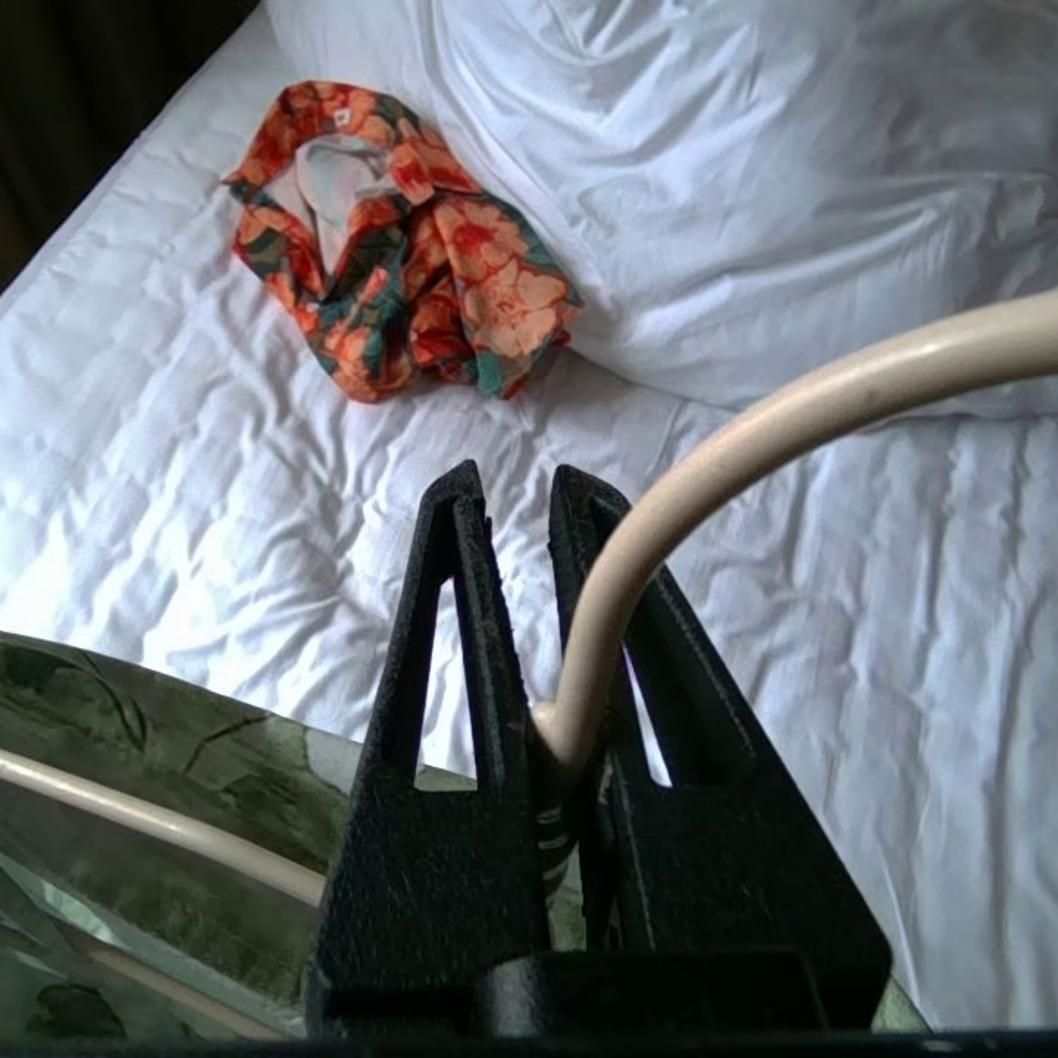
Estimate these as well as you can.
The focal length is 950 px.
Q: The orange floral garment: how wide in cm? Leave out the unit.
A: 22.8
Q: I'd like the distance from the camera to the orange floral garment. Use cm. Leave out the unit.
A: 87.6
